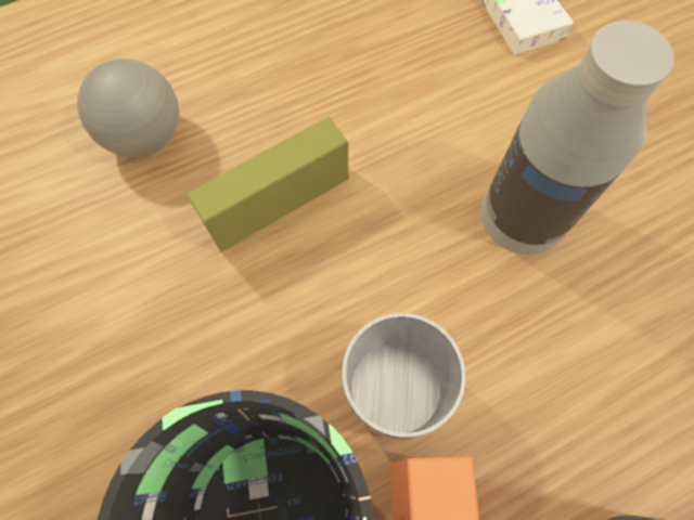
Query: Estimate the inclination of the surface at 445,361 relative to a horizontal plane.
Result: 87 degrees
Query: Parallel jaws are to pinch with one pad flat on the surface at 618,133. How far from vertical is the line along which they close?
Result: 65 degrees
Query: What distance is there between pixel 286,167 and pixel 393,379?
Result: 12.8 cm
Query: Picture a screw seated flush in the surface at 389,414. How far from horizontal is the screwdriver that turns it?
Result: 90 degrees
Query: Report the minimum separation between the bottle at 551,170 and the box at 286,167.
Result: 8.3 cm
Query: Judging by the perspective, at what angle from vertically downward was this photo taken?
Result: 21 degrees
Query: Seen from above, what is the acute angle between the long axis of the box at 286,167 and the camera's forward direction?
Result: 58 degrees
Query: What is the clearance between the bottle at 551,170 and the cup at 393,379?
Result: 7.8 cm
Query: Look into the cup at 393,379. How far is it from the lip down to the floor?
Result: 4.7 cm
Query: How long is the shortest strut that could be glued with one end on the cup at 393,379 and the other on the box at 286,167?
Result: 9.3 cm
